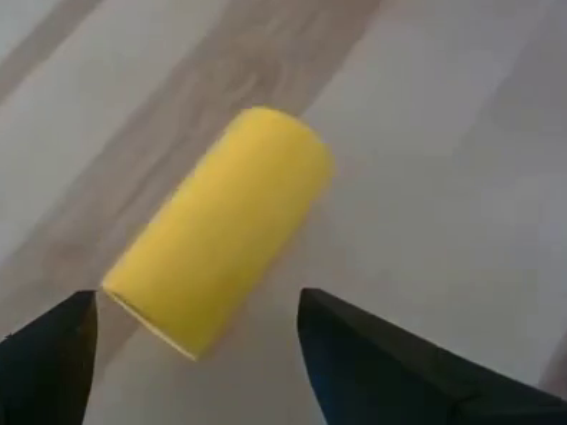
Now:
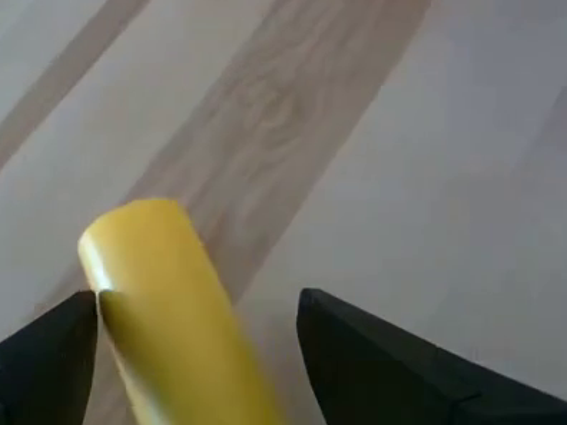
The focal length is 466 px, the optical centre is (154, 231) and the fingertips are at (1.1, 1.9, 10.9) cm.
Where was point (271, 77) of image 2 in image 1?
[238, 52]
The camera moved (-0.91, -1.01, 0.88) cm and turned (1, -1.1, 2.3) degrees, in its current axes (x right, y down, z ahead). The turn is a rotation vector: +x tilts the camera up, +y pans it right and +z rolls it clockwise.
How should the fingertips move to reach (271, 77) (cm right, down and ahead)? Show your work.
Same point in image 1: (238, 52)
Lens distortion: small
Corrected for the turn = (238, 52) rotated by (-1, 1.1, -2.3) degrees = (240, 57)
Disparity in x = 240 - 271 = -31 px
Pixels from centre = 240 - 154 = 86 px
Depth = (focal length * move right - pixels from centre * move ahead) / disparity = (466 * (-0.91) - 86 * 0.88) / (-31) = (-424.06 - 75.68) / (-31) = -499.74 / (-31) = 16.1 cm
Right of the camera = (x - centre x) * depth / focal length = (271 - 154) * 16.1 / 466 = 4.0 cm
Down from the camera = (y - centre y) * depth / focal length = (77 - 231) * 16.1 / 466 = -5.3 cm
From the fingertips = (right, down, depth) - fingertips = (4.0, -5.3, 16.1) - (1.1, 1.9, 10.9) = (2.9, -7.2, 5.2) cm
If I closed now, would that point be between the fingertips? no
